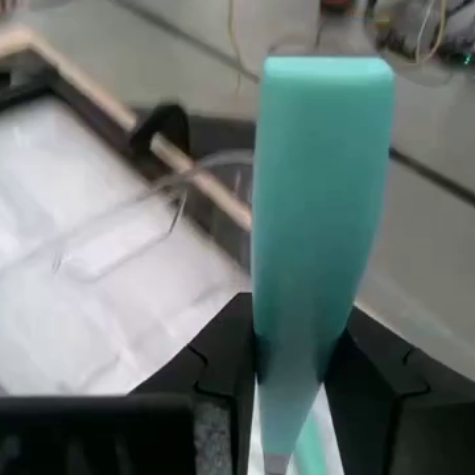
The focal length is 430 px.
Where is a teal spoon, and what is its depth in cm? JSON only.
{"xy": [321, 276], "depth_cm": 7.2}
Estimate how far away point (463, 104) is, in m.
2.11
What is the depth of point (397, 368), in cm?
6.8
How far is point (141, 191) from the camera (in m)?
0.38
